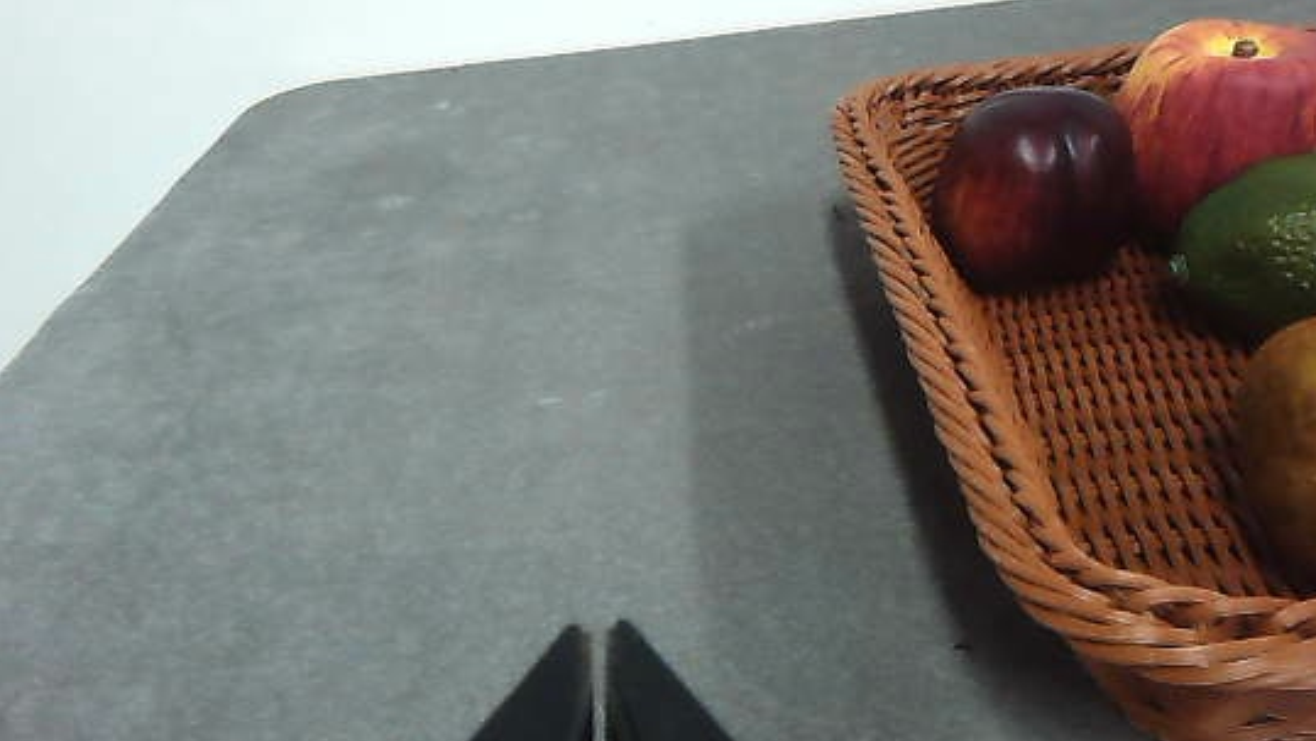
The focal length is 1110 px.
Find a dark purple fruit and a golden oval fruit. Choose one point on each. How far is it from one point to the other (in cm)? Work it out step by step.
Dark purple fruit: at (1033, 179), depth ≈ 34.1 cm
Golden oval fruit: at (1304, 446), depth ≈ 23.7 cm
Difference across the image ≈ 7.8 cm
Depth difference = 34.1 − 23.7 = 10.4 cm
Distance = √(difference across the image² + depth difference²) = √(7.8² + 10.4²) = 13.0 cm
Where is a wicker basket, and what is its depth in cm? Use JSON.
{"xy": [977, 353], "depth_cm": 26.4}
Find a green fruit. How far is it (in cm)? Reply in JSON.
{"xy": [1280, 243], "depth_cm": 30.5}
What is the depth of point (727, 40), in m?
0.692
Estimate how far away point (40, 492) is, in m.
0.370
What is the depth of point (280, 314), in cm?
45.4
